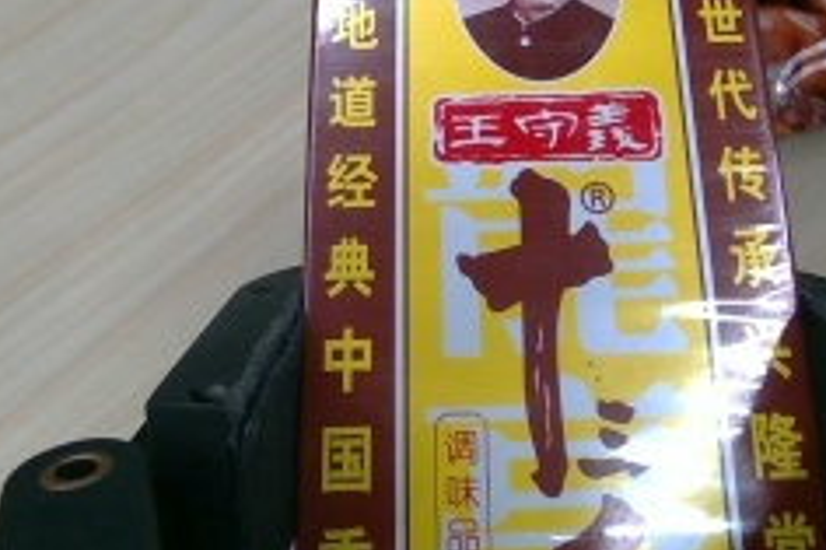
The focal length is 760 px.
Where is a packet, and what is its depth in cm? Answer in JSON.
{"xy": [565, 527], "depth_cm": 7.2}
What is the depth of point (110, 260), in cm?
20.8
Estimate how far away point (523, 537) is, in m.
0.071
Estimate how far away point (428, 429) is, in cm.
7.4
